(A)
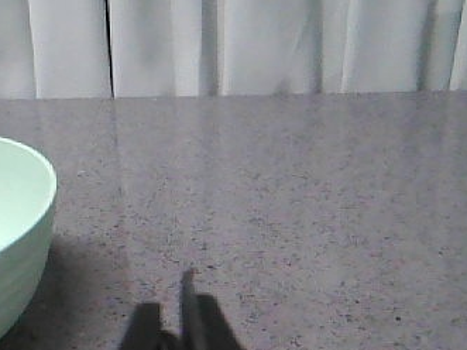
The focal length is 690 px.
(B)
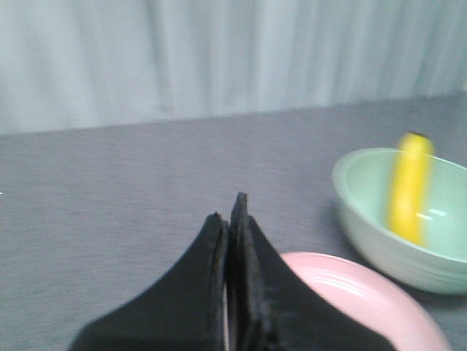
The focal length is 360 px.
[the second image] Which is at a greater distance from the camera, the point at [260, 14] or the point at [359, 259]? The point at [260, 14]
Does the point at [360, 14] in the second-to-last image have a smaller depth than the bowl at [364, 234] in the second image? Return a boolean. False
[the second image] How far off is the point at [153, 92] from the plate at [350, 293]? 49.7 centimetres
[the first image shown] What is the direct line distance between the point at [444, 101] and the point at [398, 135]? 12.3 centimetres
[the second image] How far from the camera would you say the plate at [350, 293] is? 39.1 centimetres
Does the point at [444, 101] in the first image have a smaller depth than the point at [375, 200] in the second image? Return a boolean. False
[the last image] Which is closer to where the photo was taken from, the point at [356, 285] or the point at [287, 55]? The point at [356, 285]
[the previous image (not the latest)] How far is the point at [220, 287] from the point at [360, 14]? 42.3 centimetres
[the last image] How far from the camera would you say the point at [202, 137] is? 69.0 centimetres
